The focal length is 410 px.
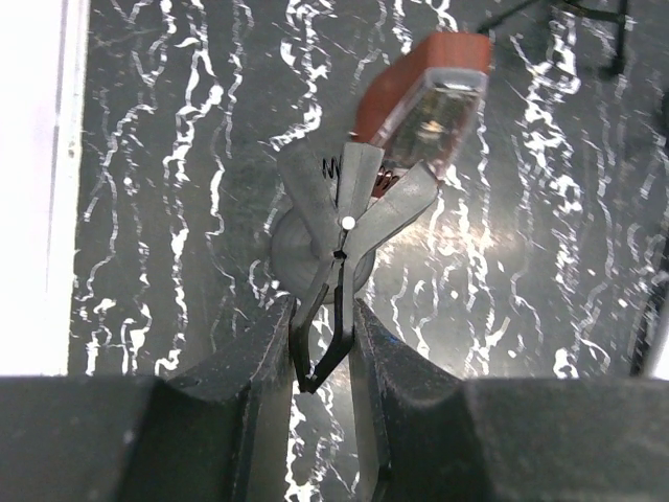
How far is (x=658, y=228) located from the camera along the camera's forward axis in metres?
0.45

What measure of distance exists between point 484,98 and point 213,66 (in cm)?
29.7

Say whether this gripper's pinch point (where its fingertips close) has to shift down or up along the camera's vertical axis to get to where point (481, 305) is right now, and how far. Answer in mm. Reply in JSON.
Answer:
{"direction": "down", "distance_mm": 38}

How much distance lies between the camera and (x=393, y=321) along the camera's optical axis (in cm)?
43.9

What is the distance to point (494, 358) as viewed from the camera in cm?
44.1

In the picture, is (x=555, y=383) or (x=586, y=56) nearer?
(x=555, y=383)

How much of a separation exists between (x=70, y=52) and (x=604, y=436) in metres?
0.55

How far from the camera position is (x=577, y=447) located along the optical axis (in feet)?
0.10

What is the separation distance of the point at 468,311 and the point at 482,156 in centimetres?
16.9

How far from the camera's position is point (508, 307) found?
0.44 metres

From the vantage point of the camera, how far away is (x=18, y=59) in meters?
0.41

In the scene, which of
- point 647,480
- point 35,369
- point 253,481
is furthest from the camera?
point 35,369

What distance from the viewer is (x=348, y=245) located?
0.518 feet

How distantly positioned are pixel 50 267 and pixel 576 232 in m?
0.57

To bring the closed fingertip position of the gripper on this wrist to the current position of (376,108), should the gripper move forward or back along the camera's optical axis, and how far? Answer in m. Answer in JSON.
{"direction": "forward", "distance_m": 0.203}

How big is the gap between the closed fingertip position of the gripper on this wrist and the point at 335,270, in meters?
0.01

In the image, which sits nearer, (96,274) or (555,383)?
(555,383)

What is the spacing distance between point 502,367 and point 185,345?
13.42 inches

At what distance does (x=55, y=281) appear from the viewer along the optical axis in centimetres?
42.9

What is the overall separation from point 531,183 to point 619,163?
103 mm

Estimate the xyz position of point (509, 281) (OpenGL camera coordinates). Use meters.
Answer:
(0.199, -0.030, -0.443)

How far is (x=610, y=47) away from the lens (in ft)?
1.48

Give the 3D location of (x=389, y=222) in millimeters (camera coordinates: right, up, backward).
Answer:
(25, 13, -163)

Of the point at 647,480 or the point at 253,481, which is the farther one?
the point at 253,481

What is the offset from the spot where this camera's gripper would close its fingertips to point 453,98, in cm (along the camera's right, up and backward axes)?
(8.2, 11.7, -10.9)

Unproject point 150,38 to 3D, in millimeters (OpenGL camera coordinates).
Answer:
(-191, 233, -436)

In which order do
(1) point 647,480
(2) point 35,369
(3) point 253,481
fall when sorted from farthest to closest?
(2) point 35,369 → (3) point 253,481 → (1) point 647,480
